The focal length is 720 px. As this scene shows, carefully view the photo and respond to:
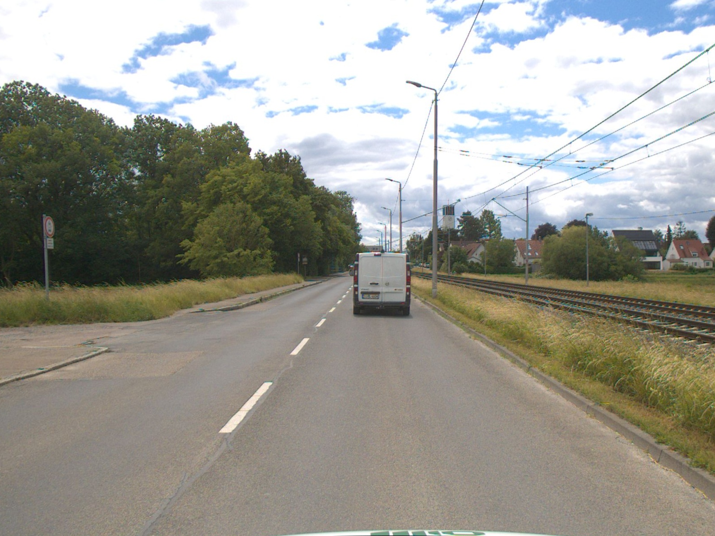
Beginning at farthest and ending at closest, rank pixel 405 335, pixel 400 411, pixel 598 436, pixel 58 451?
1. pixel 405 335
2. pixel 400 411
3. pixel 598 436
4. pixel 58 451

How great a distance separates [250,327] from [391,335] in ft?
14.1

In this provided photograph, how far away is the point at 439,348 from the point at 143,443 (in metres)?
8.19

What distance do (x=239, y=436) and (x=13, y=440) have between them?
80.9 inches

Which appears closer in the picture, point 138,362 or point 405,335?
point 138,362

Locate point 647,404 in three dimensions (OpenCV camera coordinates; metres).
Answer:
(3.05, 1.37, 7.46)

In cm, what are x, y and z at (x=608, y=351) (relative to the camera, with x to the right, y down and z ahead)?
(305, 97, 864)

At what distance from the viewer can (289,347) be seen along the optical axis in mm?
14019

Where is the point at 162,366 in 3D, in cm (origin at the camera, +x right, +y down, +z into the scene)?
(-311, 151, 1169)

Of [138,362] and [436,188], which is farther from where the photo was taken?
[436,188]

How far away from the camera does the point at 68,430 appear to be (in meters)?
7.09

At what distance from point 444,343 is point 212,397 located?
6896mm

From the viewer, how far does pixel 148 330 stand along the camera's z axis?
777 inches

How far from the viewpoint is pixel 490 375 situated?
10.5m

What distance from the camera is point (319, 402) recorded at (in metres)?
8.27

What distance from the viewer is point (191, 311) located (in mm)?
26105

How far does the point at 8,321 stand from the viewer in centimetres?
2006

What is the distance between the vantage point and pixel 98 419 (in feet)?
24.8

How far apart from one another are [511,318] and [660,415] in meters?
6.92

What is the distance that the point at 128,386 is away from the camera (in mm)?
9696

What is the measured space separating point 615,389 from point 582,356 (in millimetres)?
1807

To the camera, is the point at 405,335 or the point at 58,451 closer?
the point at 58,451

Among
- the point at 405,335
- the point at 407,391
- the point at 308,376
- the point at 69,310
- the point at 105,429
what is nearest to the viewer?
the point at 105,429
